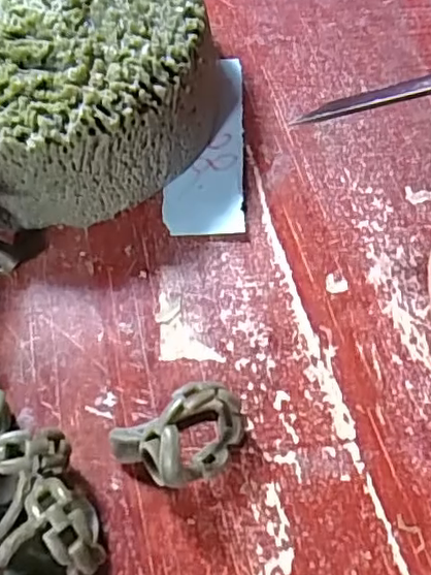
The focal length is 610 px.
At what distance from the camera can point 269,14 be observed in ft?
0.76

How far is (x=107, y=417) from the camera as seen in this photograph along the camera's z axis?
17.4cm

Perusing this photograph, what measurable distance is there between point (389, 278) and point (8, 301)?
0.378 ft

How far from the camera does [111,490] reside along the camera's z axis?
168mm

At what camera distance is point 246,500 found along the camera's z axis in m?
0.17

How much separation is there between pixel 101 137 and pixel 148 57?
0.03m

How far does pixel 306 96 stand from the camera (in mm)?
214

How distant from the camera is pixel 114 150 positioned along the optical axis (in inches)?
6.77

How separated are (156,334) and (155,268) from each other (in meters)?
0.02

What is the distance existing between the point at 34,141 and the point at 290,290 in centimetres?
8.6

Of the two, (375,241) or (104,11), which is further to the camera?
(375,241)

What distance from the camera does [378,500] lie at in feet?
0.55

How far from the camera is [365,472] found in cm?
16.9

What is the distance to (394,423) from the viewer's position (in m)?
0.17

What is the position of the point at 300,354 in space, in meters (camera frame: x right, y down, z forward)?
(0.025, 0.018, 0.180)

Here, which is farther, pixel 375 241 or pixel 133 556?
pixel 375 241

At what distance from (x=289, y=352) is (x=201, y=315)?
0.092 ft

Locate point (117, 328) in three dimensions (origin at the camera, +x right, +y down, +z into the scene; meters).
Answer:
(-0.028, 0.010, 0.183)

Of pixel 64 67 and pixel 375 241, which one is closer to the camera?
pixel 64 67

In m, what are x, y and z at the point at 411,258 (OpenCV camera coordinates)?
(0.063, -0.010, 0.191)

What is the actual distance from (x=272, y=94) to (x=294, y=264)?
68 mm
